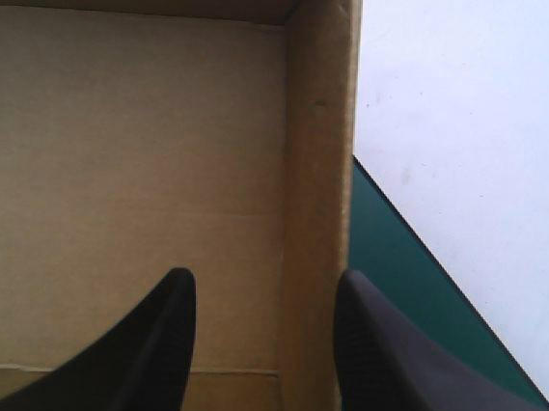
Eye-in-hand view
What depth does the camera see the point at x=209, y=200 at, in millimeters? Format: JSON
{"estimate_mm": 235}

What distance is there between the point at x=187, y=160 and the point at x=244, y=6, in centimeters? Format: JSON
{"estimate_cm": 7.8}

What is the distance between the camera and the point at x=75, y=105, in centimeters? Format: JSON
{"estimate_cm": 22.2}

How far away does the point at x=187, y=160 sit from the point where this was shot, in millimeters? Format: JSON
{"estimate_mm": 231}

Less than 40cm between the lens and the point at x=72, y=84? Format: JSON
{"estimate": true}

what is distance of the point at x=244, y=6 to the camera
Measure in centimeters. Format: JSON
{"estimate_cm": 19.1}

